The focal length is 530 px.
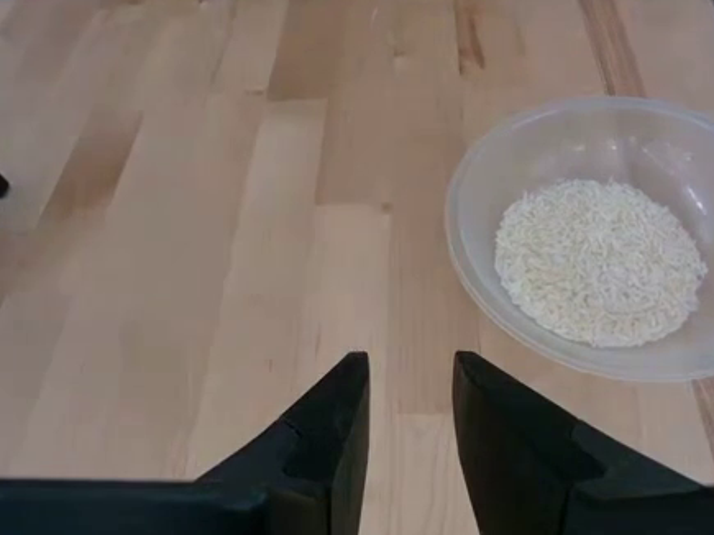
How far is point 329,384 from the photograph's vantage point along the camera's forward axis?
0.286 ft

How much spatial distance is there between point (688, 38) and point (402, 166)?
229mm

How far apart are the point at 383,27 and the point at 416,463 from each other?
33.7 cm

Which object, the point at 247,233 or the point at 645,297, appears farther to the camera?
the point at 247,233

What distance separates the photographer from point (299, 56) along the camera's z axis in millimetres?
419

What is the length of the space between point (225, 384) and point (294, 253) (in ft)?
0.28

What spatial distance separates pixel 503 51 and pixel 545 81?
4.4cm

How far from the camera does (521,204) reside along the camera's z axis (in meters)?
0.29

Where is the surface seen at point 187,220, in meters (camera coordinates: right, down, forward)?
(-0.107, -0.029, 0.338)

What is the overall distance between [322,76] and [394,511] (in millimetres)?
306

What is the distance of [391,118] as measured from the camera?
0.36m

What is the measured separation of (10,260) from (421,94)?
294 mm

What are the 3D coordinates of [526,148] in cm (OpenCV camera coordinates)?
(9.1, -6.4, 28.6)

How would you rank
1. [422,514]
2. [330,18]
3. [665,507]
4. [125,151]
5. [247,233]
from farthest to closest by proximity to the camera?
[330,18] > [125,151] > [247,233] > [422,514] > [665,507]

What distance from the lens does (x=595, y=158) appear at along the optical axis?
0.963 ft

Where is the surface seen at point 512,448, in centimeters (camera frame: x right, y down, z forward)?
(2.2, 2.5, 7.2)

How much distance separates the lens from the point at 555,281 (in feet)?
0.87

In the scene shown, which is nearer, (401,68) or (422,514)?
(422,514)

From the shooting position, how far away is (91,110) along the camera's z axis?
1.365 feet

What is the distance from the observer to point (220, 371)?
0.904 feet

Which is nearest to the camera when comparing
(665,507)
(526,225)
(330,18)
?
(665,507)

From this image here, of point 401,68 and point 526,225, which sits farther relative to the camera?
point 401,68

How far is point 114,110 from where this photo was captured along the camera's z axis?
1.353ft
